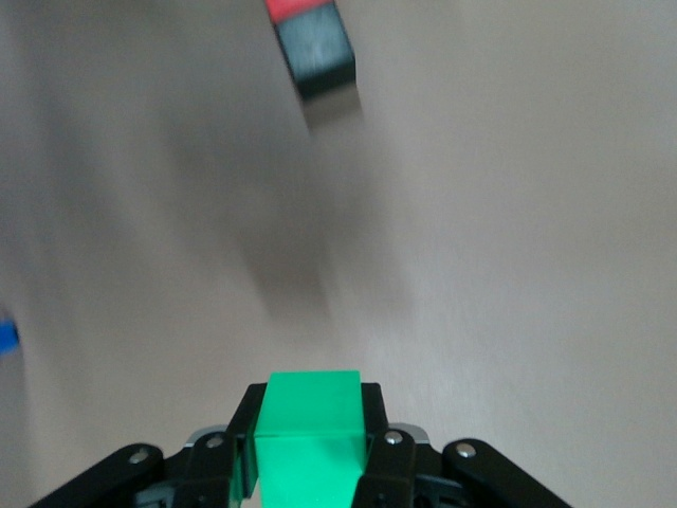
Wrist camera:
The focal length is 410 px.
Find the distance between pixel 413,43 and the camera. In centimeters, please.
24.4 centimeters
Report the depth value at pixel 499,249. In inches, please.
9.7 inches
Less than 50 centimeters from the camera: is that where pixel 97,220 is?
Yes
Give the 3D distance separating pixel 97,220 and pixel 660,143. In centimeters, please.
34.5 centimeters
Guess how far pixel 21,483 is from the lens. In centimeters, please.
26.6 centimeters
